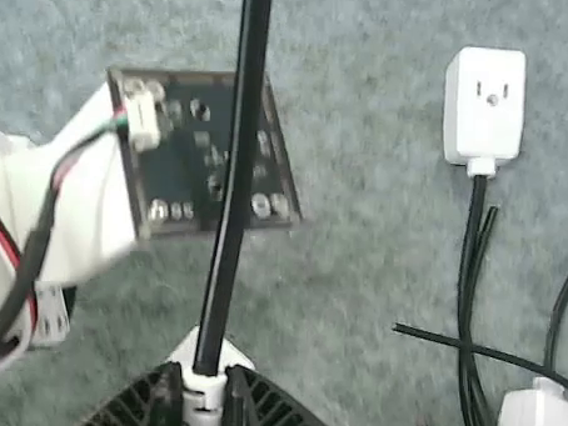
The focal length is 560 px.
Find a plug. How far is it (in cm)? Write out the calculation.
Location: (484, 81)
Endpoints: (481, 174), (486, 49)
Span in the image = √((486 − 481)² + (174 − 49)²) = 125 px
Physical span ≈ 5.6 cm
Distance = focal length × physical span / span in the image = 560 × 5.6 / 125 = 25.1 cm
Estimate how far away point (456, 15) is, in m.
0.284
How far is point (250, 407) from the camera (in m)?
0.114
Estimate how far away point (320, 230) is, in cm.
25.7
